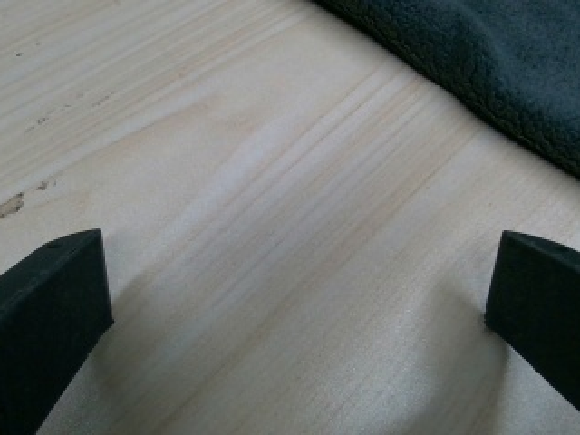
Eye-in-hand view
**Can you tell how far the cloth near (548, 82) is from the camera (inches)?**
5.0 inches from the camera.

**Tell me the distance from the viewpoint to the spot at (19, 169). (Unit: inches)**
Close to 4.3 inches.

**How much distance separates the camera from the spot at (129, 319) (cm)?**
Its depth is about 9.3 centimetres.

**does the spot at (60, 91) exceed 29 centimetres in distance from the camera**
No

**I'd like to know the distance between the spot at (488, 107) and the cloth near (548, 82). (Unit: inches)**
My estimate is 0.8 inches.

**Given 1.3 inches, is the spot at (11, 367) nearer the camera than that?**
No

